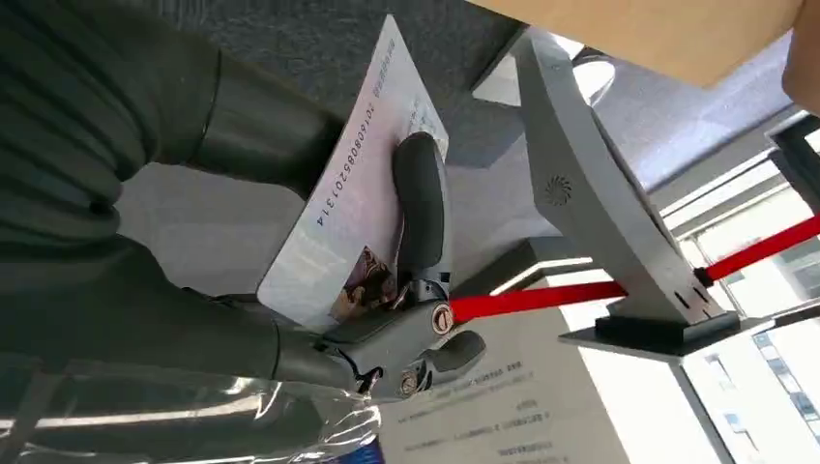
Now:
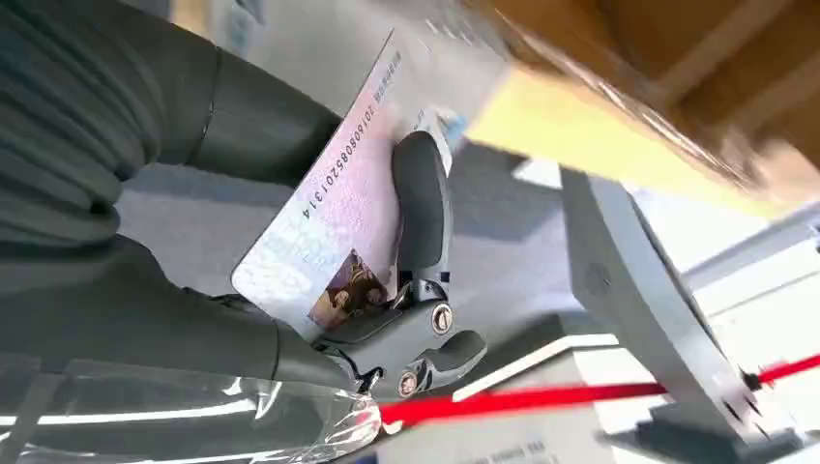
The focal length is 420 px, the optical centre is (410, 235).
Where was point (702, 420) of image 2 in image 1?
[655, 313]
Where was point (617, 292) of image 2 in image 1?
[577, 201]
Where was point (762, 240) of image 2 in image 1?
[719, 152]
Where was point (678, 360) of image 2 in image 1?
[634, 259]
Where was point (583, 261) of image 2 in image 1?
[544, 175]
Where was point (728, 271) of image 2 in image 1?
[688, 185]
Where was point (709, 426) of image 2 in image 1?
[661, 317]
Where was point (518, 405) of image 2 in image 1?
[482, 310]
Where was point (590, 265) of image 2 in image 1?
[551, 178]
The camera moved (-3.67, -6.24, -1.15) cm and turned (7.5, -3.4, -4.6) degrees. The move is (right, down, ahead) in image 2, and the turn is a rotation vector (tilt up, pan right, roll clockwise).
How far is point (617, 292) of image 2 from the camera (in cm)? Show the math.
Match in image 1: (577, 201)
Lens distortion: small
Corrected for the turn = (577, 201) rotated by (-7.5, 3.4, 4.6) degrees = (607, 271)
Disparity in y = 271 - 292 = -21 px
Pixels from centre = 271 - 235 = 36 px
Depth = (focal length * move down - pixels from centre * move ahead) / disparity = (420 * (-6.24) - 36 * (-1.15)) / (-21) = (-2620.8 - (-41.4)) / (-21) = -2579.4 / (-21) = 122.8 cm
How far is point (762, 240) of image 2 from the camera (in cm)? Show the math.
Match in image 1: (719, 152)
Lens distortion: small
Corrected for the turn = (719, 152) rotated by (-7.5, 3.4, 4.6) degrees = (758, 232)
Disparity in y = 232 - 240 = -8 px, too small to triangulate
Depth by eye ~ 300.9 cm
